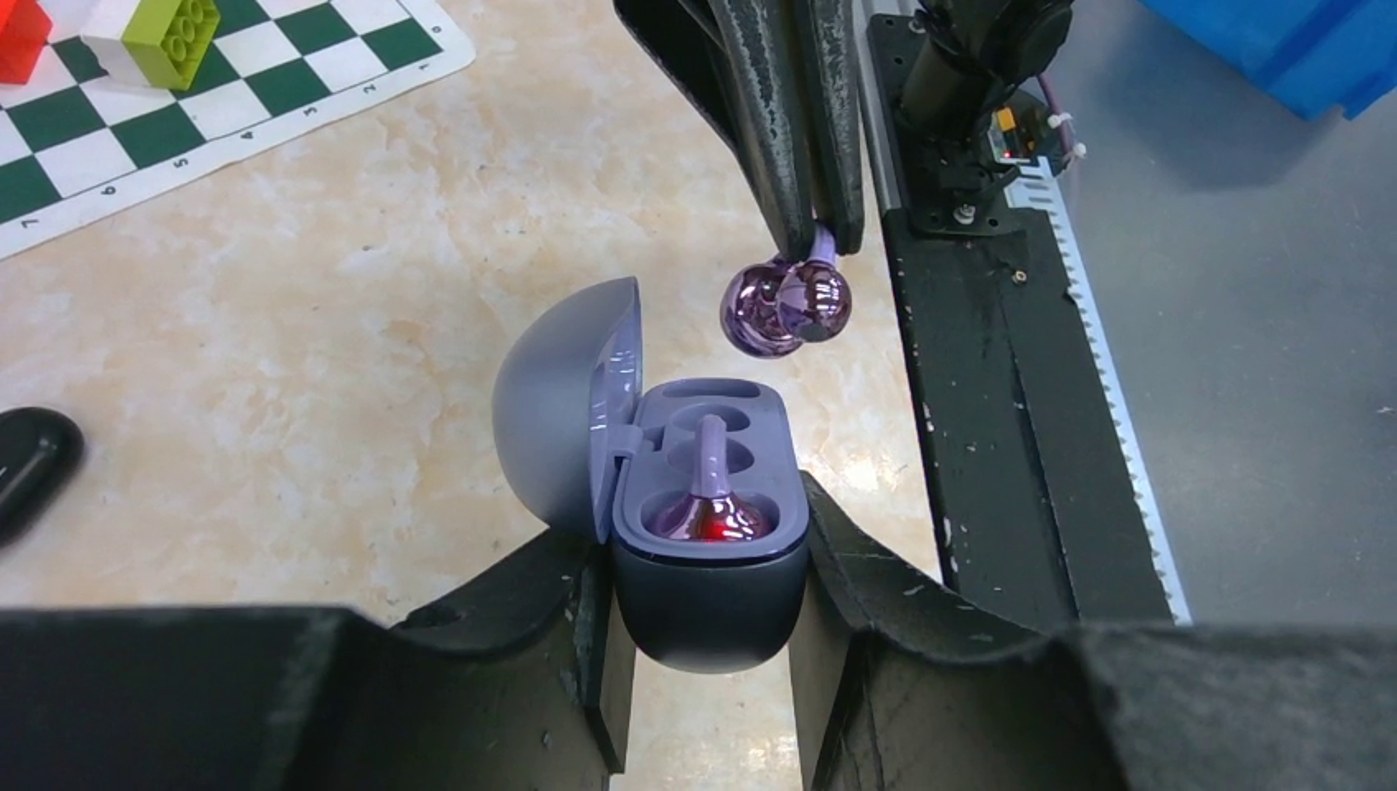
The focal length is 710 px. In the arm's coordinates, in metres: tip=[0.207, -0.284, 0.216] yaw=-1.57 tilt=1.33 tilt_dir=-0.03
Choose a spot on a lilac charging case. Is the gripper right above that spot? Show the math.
Lilac charging case: pixel (593, 440)
Where the gripper would land: (710, 487)
Offset right in the image: about -0.021 m
Offset up in the image: about -0.014 m, ignoring height (the point only appears above the landing spot because of the viewpoint)
Image right, in the arm's axes = (cos(yaw), sin(yaw)) = (cos(-1.57), sin(-1.57)) = (0.001, -1.000)
Image up, in the arm's axes = (-sin(yaw), cos(yaw)) = (1.000, 0.001)
Move = offset right * image right + offset up * image up = -0.021 * (0.001, -1.000) + (-0.014) * (1.000, 0.001) = (-0.014, 0.021) m
Target = tip + move = (0.207, -0.284) + (-0.014, 0.021) = (0.193, -0.263) m
Length of the move = sqrt((-0.014)^2 + 0.021^2) = 0.025 m
Lined up (within 0.02 m)? 0.025 >= 0.02, so no
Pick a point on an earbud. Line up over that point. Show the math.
Earbud: pixel (788, 300)
Where the gripper would land: (710, 487)
Offset right in the image: about 0.008 m
Offset up in the image: about 0.017 m
Image right, in the arm's axes = (cos(yaw), sin(yaw)) = (cos(-1.57), sin(-1.57)) = (0.001, -1.000)
Image up, in the arm's axes = (-sin(yaw), cos(yaw)) = (1.000, 0.001)
Move = offset right * image right + offset up * image up = 0.008 * (0.001, -1.000) + 0.017 * (1.000, 0.001) = (0.017, -0.008) m
Target = tip + move = (0.207, -0.284) + (0.017, -0.008) = (0.224, -0.292) m
Length of the move = sqrt(0.017^2 + (-0.008)^2) = 0.019 m
Lined up already (within 0.02 m)? 0.019 < 0.02, so yes
